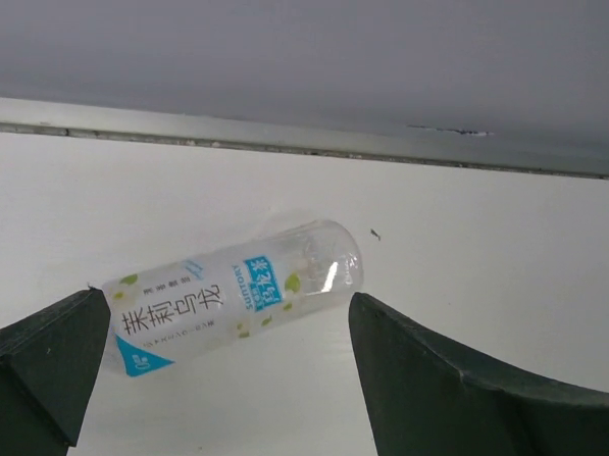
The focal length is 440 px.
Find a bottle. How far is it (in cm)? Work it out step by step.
Location: (194, 305)
Edge pixels: (213, 252), (242, 339)
Size in pixels = sqrt((242 - 213)^2 + (339 - 252)^2) = 92 px
Actual size ≈ 5.9 cm
Depth = focal length * actual size / size in pixels = 440 * 5.9 / 92 = 28.2 cm
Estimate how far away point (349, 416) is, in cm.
34.3
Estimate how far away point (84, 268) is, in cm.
30.9
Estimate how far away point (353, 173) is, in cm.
39.9
